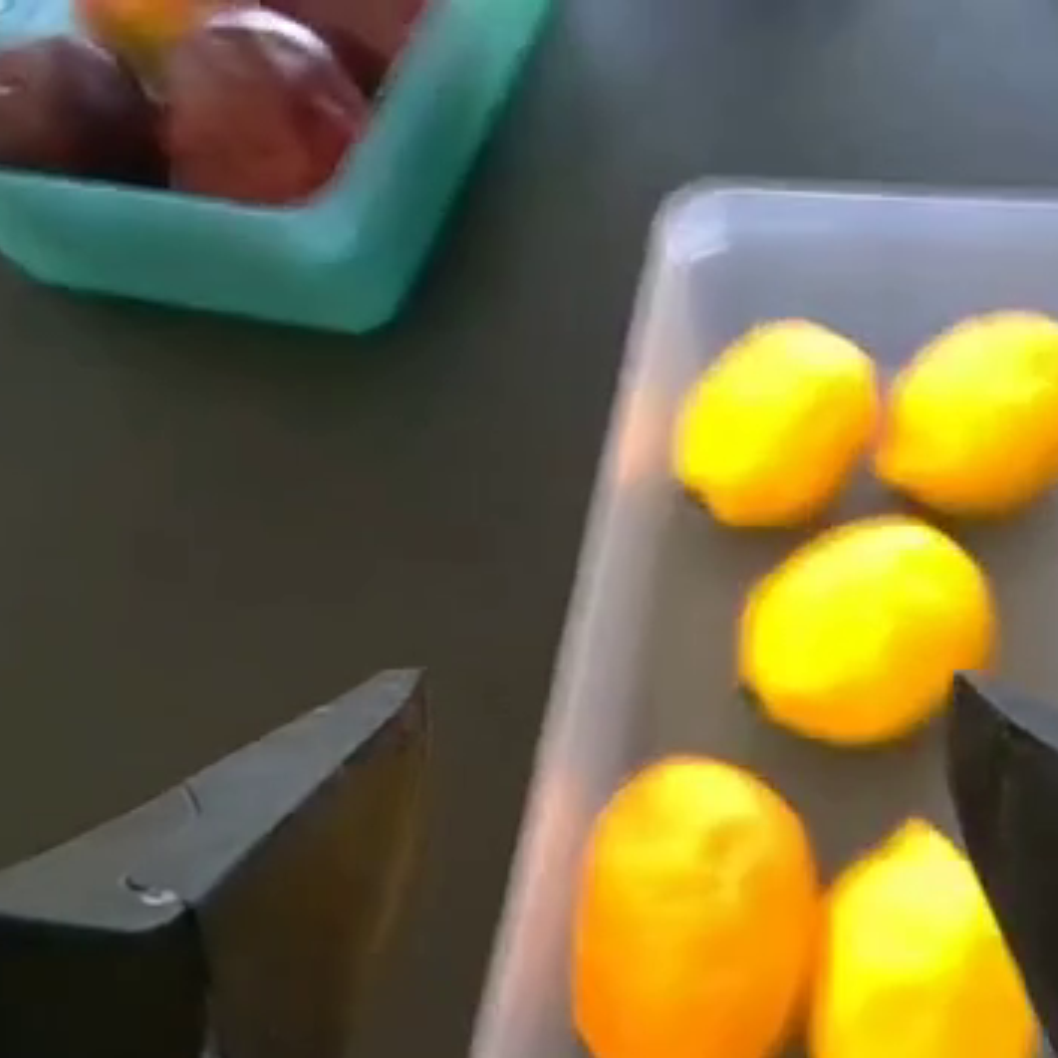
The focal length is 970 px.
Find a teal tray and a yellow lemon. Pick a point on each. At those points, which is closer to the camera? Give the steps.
Teal tray: at (312, 264), depth ≈ 32.0 cm
Yellow lemon: at (778, 419), depth ≈ 26.6 cm
Compare the depths: 26.6 < 32.0
Answer: yellow lemon
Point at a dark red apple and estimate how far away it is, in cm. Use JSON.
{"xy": [267, 109], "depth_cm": 33.4}
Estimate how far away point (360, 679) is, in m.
0.293
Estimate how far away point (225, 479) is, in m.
0.335
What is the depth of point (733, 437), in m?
0.269
